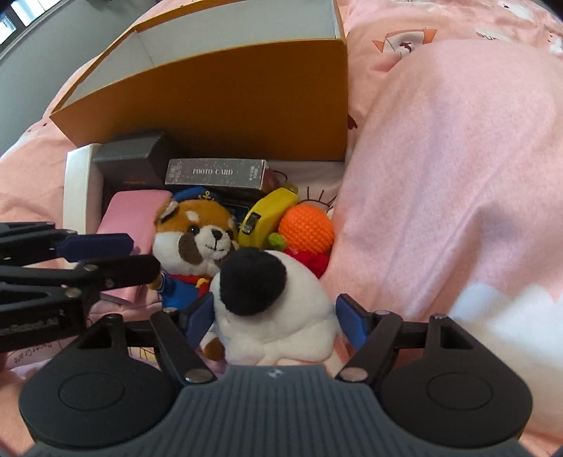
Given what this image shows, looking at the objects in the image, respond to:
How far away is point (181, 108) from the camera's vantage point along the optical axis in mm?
188

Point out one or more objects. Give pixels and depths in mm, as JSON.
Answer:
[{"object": "knitted orange ball", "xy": [306, 229], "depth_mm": 188}]

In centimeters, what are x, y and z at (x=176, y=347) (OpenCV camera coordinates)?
(-2.9, 3.2, 6.9)

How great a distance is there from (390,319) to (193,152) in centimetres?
22.2

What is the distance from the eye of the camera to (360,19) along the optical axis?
248mm

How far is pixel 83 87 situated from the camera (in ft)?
0.723

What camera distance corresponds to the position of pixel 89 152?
201mm

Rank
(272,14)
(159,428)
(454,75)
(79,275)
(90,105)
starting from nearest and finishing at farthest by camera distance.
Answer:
(159,428) < (79,275) < (454,75) < (90,105) < (272,14)

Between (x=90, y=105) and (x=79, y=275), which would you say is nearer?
(x=79, y=275)

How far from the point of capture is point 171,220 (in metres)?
0.189

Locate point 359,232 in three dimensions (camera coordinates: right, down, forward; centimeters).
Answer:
(5.6, -0.4, 17.4)

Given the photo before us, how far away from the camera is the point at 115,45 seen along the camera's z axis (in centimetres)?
24.4

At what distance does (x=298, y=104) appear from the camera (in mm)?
173

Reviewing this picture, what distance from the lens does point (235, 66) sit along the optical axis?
149 millimetres

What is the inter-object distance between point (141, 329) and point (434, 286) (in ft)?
0.415

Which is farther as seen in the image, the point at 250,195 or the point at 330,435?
the point at 250,195

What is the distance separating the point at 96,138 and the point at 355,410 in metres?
0.318

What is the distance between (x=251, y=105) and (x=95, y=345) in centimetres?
18.0
